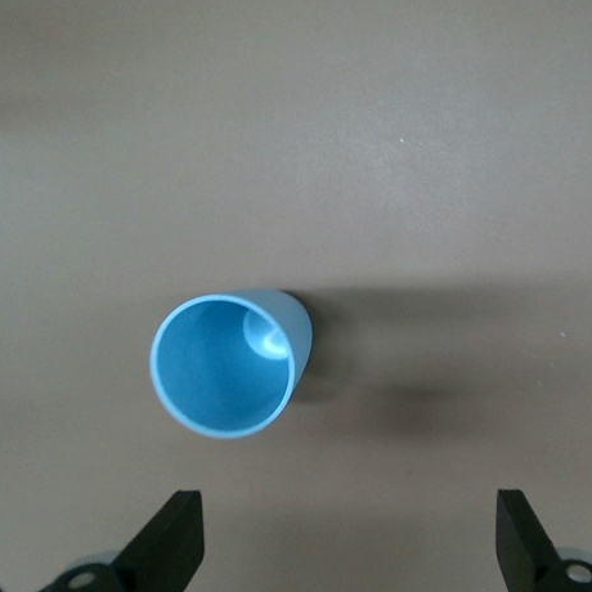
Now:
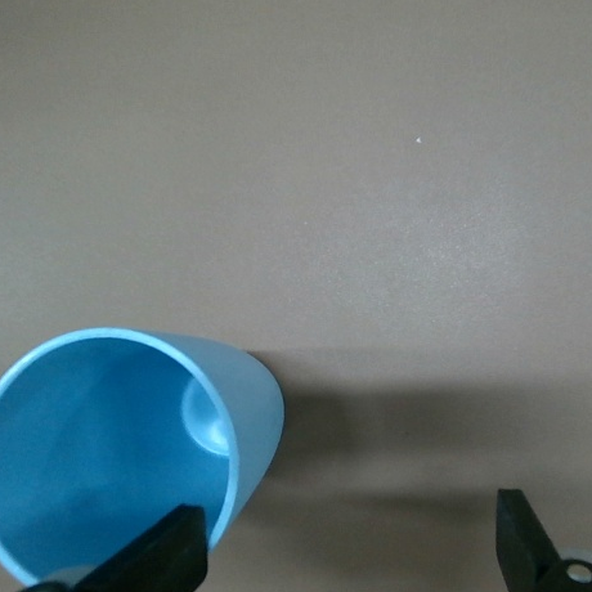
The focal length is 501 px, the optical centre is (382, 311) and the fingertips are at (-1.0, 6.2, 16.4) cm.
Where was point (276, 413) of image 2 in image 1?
[308, 332]
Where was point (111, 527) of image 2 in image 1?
[233, 406]
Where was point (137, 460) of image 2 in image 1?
[223, 368]
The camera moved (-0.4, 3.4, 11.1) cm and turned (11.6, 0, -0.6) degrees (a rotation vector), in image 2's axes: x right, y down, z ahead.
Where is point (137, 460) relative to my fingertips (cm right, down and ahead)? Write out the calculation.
In image 1: (223, 368)
Lens distortion: small
Without the rotation = (223, 368) rotated by (-11.6, 0, 0.6) degrees = (215, 473)
Parallax in x = 215 - 137 = 78 px
Pixels from centre = 215 - 382 = -167 px
Depth = (focal length * move right - pixels from centre * move ahead) / parallax = (501 * (-0.4) - (-167) * 11.1) / 78 = (-200.4 - (-1853.7)) / 78 = 1653.3 / 78 = 21.2 cm
Right of the camera = (x - centre x) * depth / focal length = (137 - 382) * 21.2 / 501 = -10.4 cm
Down from the camera = (y - centre y) * depth / focal length = (460 - 311) * 21.2 / 501 = 6.3 cm
From the fingertips = (right, down, depth) - fingertips = (-10.4, 6.3, 21.2) - (-1.0, 6.2, 16.4) = (-9.4, 0.1, 4.8) cm
Is that point where the fingertips would close? no
